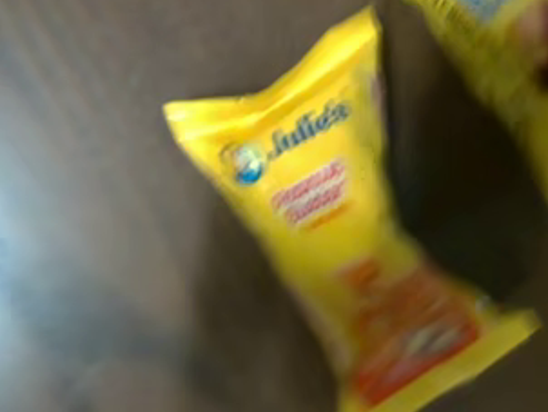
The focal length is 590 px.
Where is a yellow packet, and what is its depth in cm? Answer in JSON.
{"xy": [285, 146], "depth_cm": 16.1}
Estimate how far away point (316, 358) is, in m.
0.20
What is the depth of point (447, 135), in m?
0.20
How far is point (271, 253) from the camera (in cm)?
19.5
